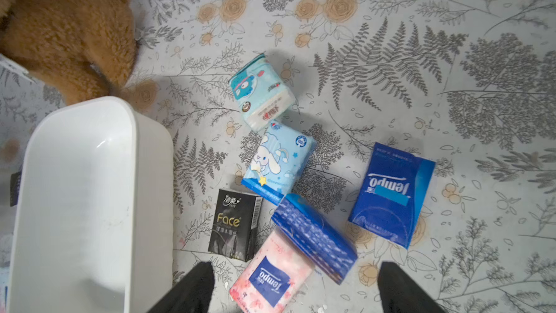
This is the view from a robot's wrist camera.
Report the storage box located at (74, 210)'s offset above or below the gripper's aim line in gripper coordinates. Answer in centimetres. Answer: You'd move 10.0 centimetres down.
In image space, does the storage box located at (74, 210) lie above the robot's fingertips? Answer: Yes.
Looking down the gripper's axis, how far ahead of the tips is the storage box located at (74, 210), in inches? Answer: 6.1 inches in the pointing direction.
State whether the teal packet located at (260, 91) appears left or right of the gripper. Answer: Left, that's it.
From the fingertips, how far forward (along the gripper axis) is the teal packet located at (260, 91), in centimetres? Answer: Around 14.7 centimetres forward.
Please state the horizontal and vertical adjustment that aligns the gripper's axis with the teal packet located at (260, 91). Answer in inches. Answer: Go 1.4 inches left and 1.9 inches up.
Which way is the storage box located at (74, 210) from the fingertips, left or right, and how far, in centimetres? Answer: Should be 30.0 centimetres left.
